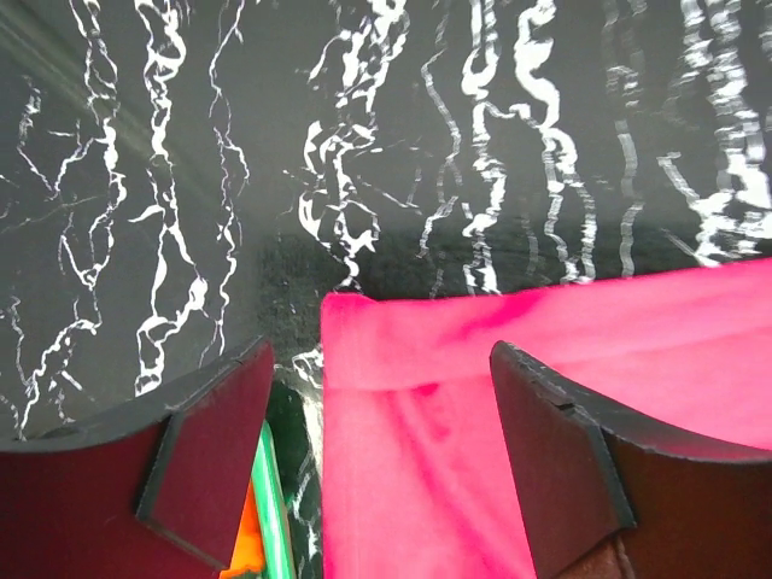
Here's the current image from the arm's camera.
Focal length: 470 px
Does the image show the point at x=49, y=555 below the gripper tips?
yes

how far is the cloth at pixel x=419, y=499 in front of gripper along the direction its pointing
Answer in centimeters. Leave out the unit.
1.0

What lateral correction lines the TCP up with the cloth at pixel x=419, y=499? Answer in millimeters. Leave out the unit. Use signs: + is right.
21

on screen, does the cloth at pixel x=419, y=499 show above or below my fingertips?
below

